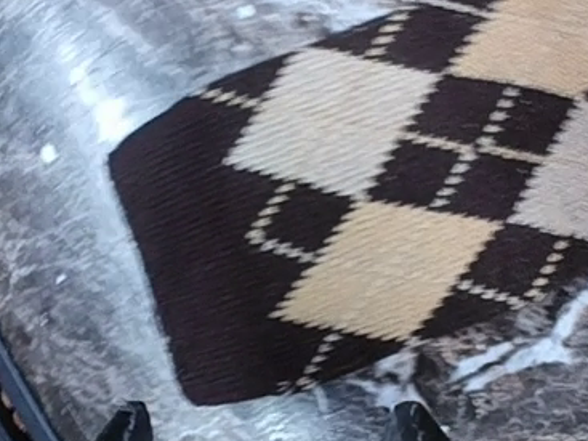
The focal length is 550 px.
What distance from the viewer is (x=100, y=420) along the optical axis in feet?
0.465

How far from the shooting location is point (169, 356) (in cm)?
13.8

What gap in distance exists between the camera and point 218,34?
0.130 meters

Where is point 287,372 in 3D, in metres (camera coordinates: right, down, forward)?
(-0.001, 0.037, 0.130)

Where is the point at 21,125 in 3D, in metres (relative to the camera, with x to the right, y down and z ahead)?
(-0.074, -0.027, 0.137)

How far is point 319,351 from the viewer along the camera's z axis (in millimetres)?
130

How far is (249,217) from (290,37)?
4.5 centimetres

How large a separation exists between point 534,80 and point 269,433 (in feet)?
0.364

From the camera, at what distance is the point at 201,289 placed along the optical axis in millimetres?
131

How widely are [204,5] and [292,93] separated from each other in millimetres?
33

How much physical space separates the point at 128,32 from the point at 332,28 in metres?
0.052

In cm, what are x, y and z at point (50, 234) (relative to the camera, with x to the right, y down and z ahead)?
(-6.6, 0.4, 13.8)

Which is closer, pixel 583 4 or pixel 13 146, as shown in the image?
pixel 583 4

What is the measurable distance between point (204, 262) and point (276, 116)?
39 millimetres

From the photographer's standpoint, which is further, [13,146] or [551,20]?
[13,146]

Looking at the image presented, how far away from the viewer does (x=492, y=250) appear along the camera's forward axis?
0.409 ft

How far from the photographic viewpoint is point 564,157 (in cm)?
12.2

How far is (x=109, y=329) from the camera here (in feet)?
0.456

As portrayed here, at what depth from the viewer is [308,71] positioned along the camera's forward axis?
126mm

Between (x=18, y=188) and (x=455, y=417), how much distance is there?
0.436 ft
